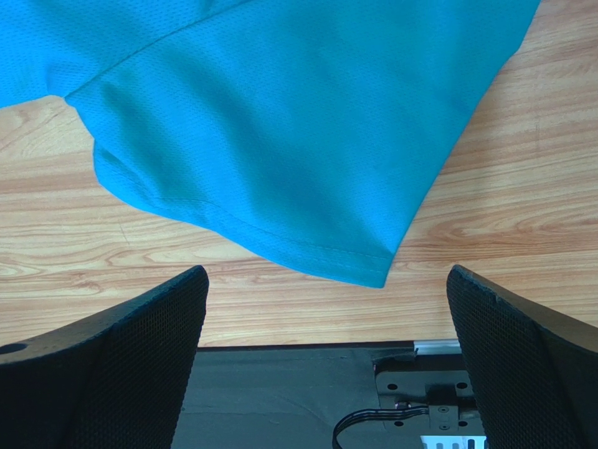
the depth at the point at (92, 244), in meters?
Around 0.229 meters
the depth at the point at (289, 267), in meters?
Around 0.206 meters
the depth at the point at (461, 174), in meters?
Around 0.166 meters
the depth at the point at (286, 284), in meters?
Around 0.219 meters
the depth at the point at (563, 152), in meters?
Around 0.152 meters
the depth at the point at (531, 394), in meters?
Around 0.085 meters
